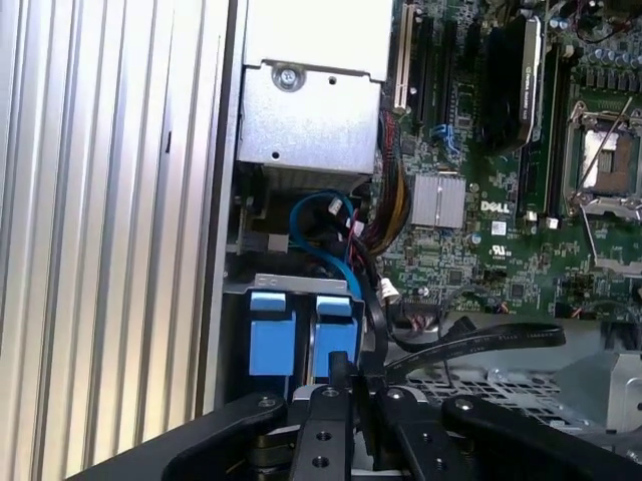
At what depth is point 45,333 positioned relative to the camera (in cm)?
32.0

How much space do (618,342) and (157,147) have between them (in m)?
0.451

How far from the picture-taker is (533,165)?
32.6cm

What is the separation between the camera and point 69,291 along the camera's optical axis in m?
0.322

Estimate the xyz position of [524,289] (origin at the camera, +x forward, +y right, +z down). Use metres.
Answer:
(0.346, 0.177, 0.039)

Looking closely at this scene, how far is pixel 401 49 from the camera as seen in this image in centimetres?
31.6

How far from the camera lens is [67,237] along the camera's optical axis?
32.1 centimetres

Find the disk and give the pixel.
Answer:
[336,332]

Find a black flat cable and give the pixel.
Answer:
(471,344)

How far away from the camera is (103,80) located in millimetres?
324

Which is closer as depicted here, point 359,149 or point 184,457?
point 184,457

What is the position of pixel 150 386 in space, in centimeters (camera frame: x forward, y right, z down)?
(33.0, -14.3, 11.9)

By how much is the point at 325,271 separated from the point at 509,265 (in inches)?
7.43

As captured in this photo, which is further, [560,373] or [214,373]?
[560,373]

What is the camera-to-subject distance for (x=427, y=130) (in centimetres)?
33.2

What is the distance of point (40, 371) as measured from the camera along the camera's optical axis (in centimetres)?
32.0

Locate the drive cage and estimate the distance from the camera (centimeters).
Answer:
[302,284], 18.8 centimeters

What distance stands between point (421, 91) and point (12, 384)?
1.341 ft

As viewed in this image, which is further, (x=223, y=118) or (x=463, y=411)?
(x=223, y=118)

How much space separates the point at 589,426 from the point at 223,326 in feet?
0.854
